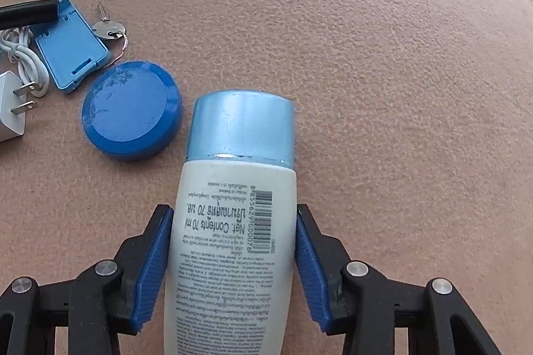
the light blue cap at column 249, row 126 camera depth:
10 cm
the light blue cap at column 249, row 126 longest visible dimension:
4 cm
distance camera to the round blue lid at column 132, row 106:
13 cm
